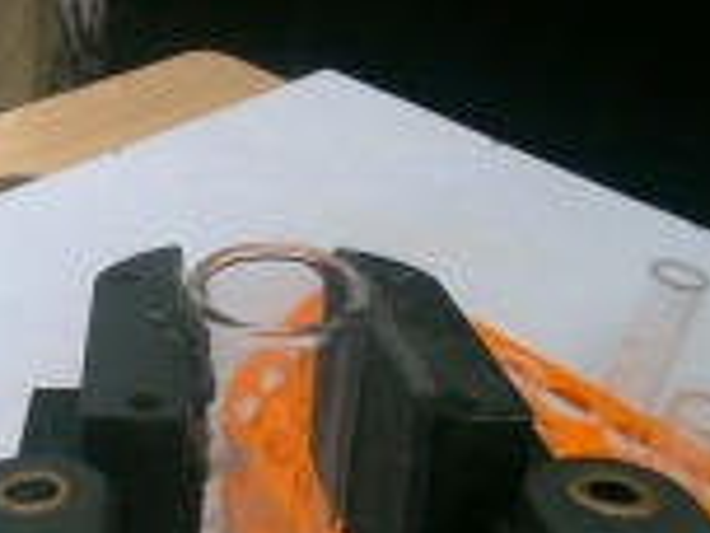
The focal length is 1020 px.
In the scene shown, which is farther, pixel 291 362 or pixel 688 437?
pixel 688 437

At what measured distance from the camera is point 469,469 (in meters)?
0.084

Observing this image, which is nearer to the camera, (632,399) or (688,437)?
(688,437)

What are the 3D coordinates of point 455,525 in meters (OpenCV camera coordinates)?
(0.008, 0.021, 0.085)

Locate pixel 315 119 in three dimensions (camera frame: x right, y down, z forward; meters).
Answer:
(-0.026, -0.087, 0.615)

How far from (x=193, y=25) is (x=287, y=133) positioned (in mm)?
1009

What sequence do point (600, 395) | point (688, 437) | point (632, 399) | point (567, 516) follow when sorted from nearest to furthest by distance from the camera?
point (567, 516), point (688, 437), point (632, 399), point (600, 395)

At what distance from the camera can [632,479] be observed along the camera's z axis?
0.081 m

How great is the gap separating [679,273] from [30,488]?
9.76 inches

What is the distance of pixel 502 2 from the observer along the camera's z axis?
1.296 metres

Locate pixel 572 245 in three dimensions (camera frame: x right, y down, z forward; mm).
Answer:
(105, -10, 540)

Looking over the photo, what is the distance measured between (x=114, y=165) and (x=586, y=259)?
24.1cm

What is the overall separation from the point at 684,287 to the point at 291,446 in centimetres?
22.1

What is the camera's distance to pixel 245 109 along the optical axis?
60.7 cm

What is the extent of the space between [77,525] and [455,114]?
1342 mm

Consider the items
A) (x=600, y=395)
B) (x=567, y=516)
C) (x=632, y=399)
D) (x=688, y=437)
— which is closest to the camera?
(x=567, y=516)

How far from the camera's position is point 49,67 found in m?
1.927

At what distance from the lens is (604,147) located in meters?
1.263

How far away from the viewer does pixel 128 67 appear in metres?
1.566

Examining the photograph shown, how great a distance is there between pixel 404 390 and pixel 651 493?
0.79 inches

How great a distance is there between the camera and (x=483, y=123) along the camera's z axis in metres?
1.364

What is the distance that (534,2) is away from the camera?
1.270 metres

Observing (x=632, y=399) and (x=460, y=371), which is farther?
(x=632, y=399)
